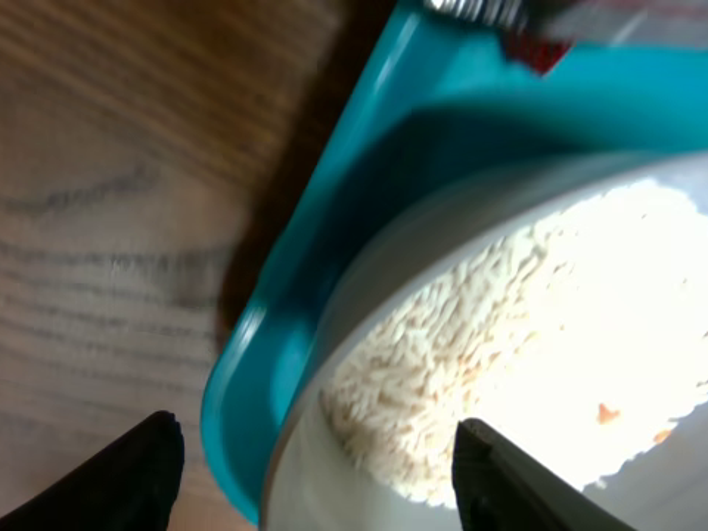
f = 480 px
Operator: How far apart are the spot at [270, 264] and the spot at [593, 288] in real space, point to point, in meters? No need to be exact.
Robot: 0.07 m
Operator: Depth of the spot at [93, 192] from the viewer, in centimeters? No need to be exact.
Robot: 10 cm
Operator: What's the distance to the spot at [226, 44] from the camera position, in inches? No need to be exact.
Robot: 3 in
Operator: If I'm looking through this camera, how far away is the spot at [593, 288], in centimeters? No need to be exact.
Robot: 11 cm
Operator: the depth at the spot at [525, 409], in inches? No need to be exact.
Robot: 5 in
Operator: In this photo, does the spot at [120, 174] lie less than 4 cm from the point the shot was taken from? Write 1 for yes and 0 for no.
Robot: 0
